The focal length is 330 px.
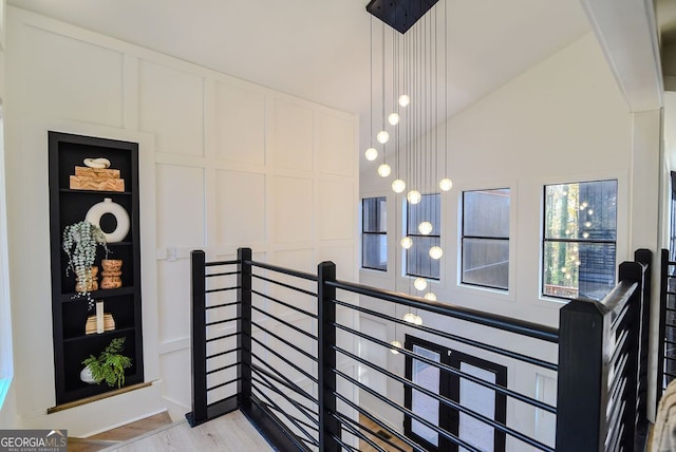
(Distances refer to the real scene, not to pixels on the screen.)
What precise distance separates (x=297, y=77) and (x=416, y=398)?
573cm

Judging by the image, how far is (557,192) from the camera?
429 centimetres

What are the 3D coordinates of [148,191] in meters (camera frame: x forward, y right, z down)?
(2.84, -1.65, -0.30)

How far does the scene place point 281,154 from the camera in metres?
3.85

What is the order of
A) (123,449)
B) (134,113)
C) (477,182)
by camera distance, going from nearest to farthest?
(123,449) < (134,113) < (477,182)

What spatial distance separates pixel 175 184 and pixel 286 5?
6.12ft

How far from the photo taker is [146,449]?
6.22 ft

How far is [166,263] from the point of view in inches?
117

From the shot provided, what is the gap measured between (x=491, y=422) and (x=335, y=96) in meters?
3.92

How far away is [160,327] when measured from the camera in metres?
2.93

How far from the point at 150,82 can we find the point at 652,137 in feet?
13.9

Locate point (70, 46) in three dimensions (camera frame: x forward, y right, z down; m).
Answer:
(2.50, -2.05, -1.37)

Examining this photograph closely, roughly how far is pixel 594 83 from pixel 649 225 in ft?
7.09

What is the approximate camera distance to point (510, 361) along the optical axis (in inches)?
178

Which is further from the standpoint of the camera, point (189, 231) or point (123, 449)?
point (189, 231)

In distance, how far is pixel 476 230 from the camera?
5102 mm

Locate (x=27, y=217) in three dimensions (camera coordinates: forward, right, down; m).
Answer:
(2.31, -2.19, -0.06)

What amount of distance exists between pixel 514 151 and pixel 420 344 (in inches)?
135

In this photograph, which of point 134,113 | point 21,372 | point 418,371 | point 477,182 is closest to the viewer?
point 21,372

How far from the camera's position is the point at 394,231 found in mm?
6152

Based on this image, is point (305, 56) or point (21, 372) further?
point (305, 56)

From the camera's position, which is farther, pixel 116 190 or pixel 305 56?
pixel 305 56

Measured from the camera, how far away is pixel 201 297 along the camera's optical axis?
7.10ft
